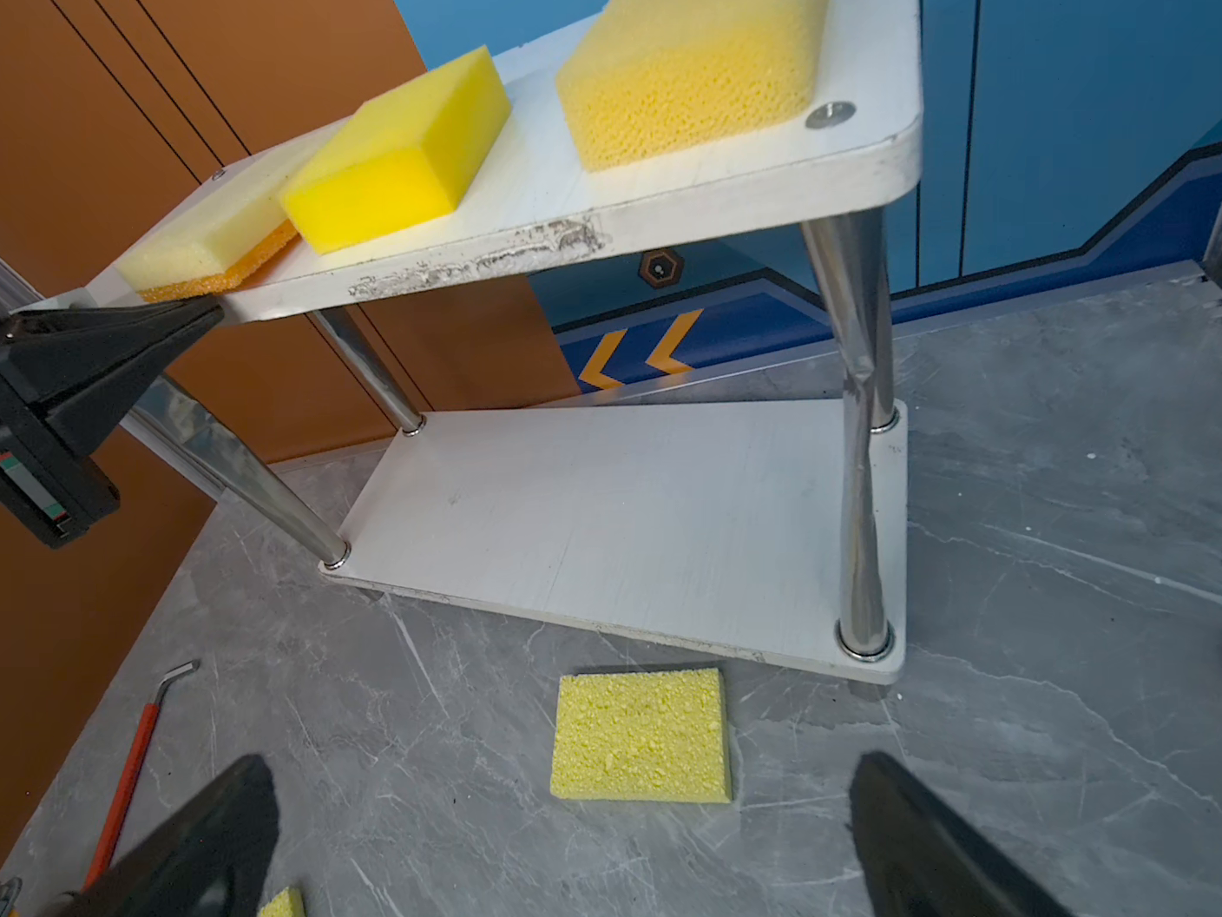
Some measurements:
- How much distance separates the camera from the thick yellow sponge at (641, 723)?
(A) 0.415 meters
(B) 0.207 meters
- A
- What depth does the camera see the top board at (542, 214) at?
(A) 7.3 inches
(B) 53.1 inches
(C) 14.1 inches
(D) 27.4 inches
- A
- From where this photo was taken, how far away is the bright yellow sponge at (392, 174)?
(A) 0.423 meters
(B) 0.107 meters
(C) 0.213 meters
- C
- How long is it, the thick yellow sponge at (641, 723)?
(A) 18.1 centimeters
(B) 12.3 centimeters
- B
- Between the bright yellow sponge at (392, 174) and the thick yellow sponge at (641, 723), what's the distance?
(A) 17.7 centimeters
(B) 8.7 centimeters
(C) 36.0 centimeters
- C
